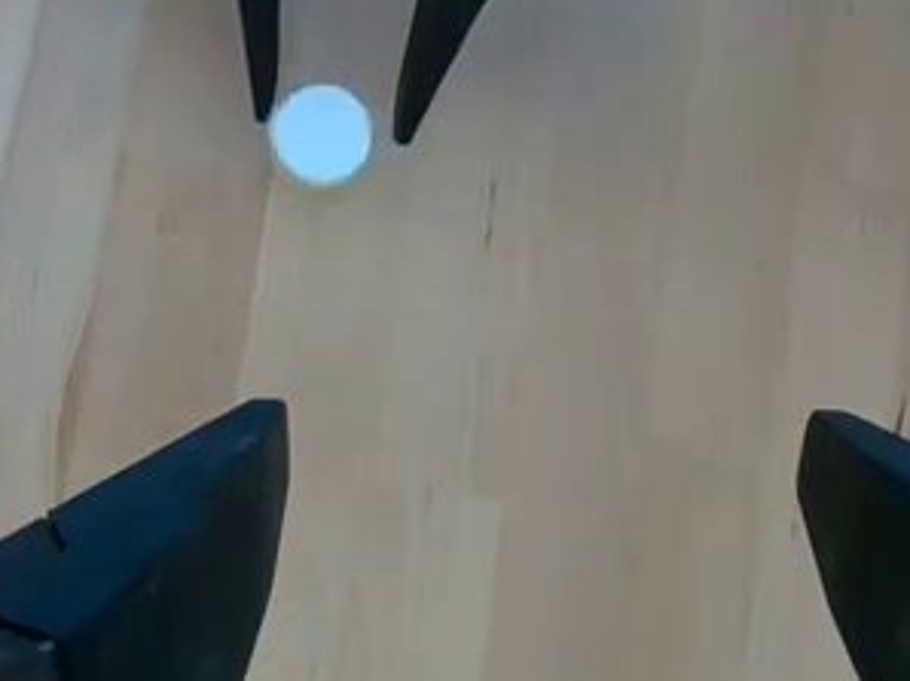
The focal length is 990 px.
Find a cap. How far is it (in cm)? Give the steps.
Pixel: (322, 132)
Edge pixels: (270, 134), (371, 134)
Size in the image = 371 - 270 = 101 px
Actual size ≈ 2.8 cm
Distance from the camera = focal length · actual size / size in the image = 990 · 2.8 / 101 = 27.4 cm
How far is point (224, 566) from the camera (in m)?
0.085
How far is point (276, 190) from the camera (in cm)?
32.7
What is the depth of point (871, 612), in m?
0.090
